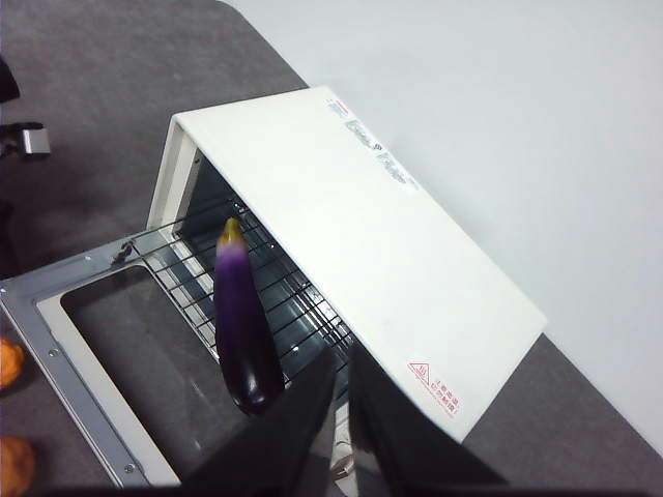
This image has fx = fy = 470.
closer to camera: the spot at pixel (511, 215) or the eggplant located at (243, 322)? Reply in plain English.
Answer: The eggplant located at (243, 322) is in front.
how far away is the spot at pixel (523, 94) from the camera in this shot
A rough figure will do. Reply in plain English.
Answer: The depth is 67 centimetres.
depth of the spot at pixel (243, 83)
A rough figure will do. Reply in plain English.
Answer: Close to 83 centimetres.
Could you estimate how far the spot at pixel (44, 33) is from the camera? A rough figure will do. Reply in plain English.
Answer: Maybe 69 centimetres.
